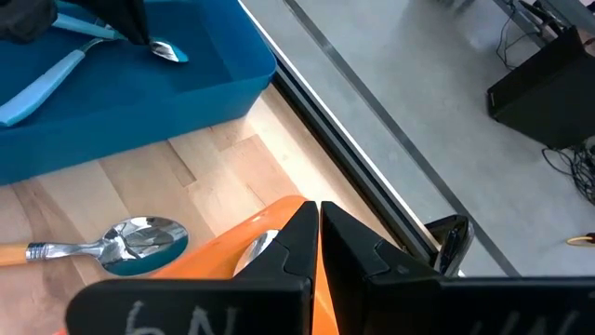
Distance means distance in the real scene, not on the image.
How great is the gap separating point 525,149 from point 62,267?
7.791 ft

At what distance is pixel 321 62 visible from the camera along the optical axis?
5.399ft

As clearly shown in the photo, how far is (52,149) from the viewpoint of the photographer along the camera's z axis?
0.649 feet

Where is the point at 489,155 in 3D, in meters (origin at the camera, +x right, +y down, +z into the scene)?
(1.144, -0.045, 1.774)

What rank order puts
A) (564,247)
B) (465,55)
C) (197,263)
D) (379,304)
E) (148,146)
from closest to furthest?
(379,304), (197,263), (148,146), (564,247), (465,55)

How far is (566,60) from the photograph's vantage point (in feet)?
5.018

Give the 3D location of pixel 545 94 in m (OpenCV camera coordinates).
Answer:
(1.410, -0.389, 1.691)

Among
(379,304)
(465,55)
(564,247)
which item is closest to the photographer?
(379,304)

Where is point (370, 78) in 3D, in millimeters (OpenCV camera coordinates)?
(425, -484, 1725)

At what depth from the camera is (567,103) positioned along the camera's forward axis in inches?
67.24

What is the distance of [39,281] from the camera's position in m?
0.193

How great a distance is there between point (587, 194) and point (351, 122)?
167.6 cm

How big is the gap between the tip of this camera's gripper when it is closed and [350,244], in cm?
3.6

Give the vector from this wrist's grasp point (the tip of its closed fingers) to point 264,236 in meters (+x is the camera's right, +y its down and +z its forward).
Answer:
(-0.034, 0.036, 0.115)

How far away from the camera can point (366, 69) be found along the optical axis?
5.744 feet

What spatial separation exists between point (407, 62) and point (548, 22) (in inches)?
46.73

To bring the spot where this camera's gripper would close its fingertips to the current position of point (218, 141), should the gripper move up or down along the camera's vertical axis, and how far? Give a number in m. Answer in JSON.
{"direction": "up", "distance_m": 0.039}

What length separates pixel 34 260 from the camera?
191mm

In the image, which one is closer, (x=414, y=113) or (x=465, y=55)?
(x=414, y=113)

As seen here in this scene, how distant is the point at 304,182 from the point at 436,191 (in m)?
1.408

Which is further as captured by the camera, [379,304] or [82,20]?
[82,20]

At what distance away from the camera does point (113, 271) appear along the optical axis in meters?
0.202

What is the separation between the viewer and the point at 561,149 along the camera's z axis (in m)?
2.009

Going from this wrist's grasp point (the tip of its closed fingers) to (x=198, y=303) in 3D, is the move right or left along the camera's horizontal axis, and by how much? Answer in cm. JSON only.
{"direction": "left", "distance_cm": 2.1}

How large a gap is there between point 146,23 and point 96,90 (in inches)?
3.06

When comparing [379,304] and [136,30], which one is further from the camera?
[136,30]

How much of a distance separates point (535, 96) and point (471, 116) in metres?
0.331
